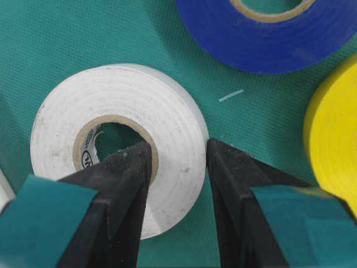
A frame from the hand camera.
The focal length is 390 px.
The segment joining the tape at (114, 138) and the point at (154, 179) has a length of 0.04 meters.
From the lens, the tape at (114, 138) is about 0.19 meters away.
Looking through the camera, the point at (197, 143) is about 0.16 meters away.
